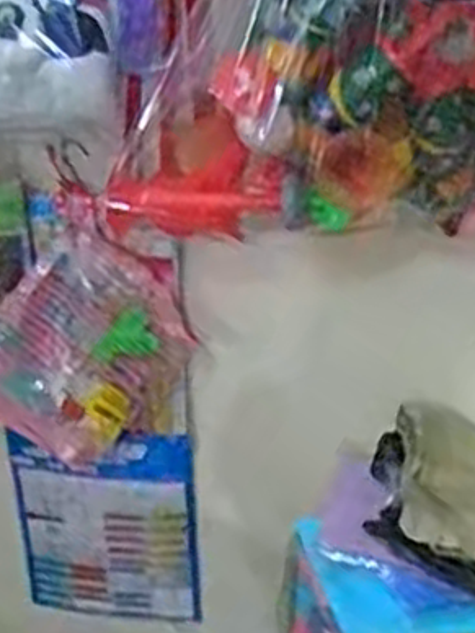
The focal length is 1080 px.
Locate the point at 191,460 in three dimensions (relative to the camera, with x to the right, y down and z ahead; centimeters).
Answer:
(-5.9, 18.5, 138.5)

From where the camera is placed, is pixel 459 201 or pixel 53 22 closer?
pixel 53 22

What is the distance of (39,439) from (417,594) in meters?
0.49

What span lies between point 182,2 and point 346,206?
243mm

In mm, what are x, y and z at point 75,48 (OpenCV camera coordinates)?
(-145, -242, 953)

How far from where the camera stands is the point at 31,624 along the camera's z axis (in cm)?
162.3

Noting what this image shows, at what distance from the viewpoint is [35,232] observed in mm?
1253

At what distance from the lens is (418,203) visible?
101.5 centimetres

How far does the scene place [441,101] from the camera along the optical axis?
969mm

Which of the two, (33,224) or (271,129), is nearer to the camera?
(271,129)

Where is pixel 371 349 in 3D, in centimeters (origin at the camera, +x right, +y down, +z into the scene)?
(15.9, 4.0, 131.0)

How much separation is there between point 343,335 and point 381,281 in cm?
9.1

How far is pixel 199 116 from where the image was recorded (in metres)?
1.05

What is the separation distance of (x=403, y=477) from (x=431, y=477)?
0.04 m

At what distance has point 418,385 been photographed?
1.34m

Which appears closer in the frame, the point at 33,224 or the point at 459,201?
the point at 459,201

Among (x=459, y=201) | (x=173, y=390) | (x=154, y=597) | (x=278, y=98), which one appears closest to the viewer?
(x=278, y=98)

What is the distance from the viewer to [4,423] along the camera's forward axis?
1309 millimetres

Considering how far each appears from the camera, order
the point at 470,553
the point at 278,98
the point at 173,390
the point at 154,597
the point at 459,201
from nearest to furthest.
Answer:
the point at 278,98, the point at 459,201, the point at 470,553, the point at 173,390, the point at 154,597

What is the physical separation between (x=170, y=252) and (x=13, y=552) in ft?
2.02

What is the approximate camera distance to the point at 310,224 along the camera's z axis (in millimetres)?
1031

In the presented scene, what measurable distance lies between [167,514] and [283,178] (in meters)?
0.63

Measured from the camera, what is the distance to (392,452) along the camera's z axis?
1236 mm
